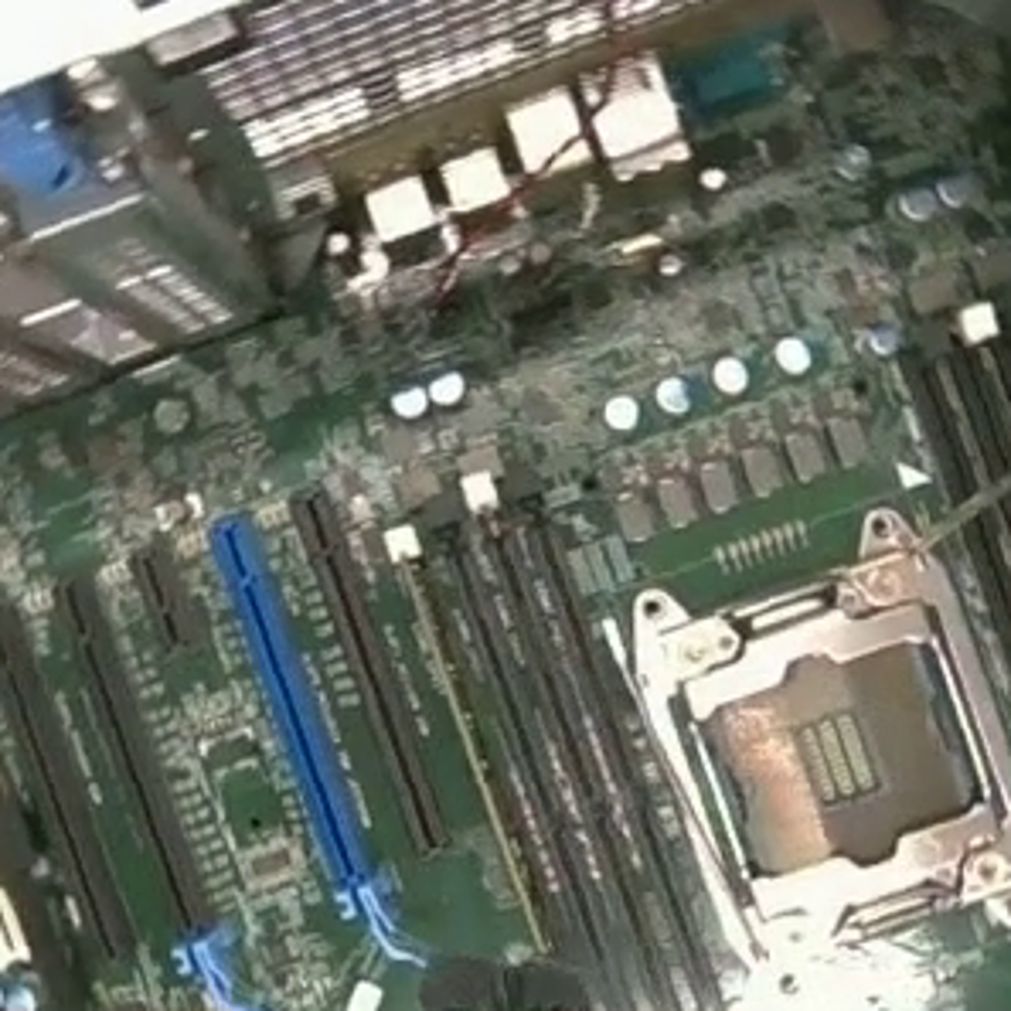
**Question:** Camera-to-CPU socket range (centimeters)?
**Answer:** Around 31.2 cm.

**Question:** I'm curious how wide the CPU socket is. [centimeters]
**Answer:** Around 7.4 cm.

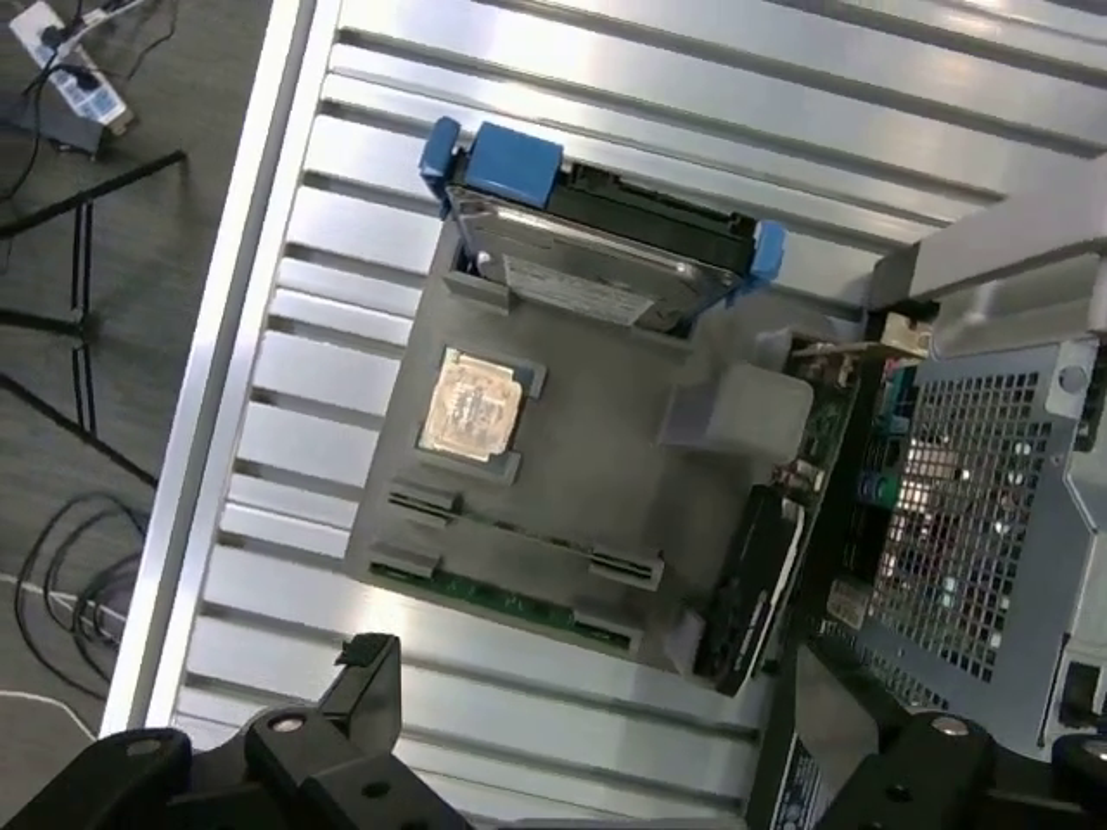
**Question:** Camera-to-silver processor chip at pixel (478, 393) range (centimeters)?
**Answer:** Around 34.6 cm.

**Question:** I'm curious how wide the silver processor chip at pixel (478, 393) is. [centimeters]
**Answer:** Around 4.4 cm.

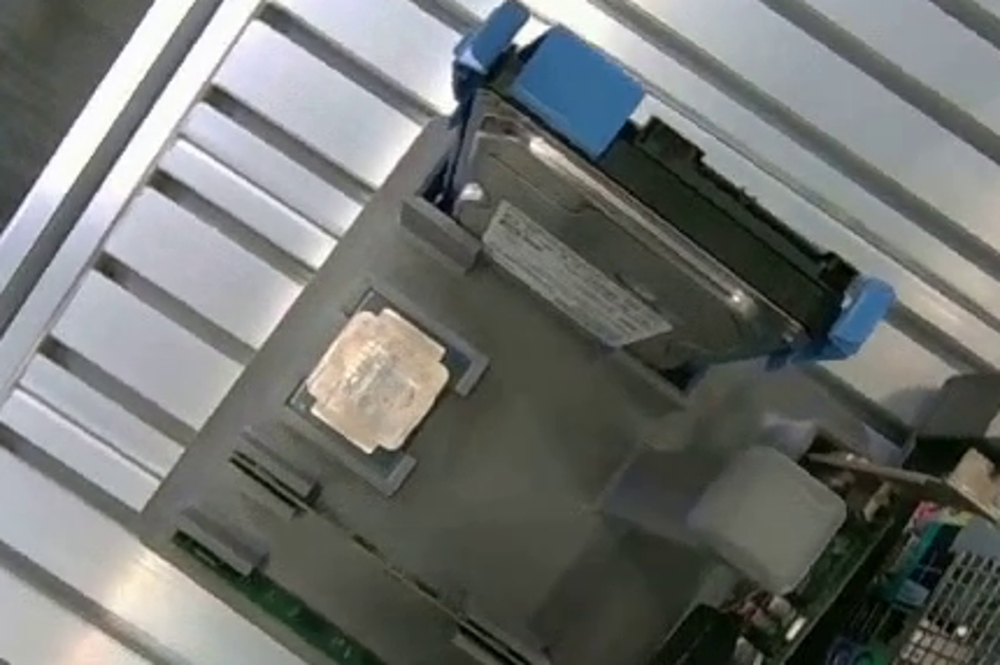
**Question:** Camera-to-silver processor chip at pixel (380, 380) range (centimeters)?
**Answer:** Around 34.4 cm.

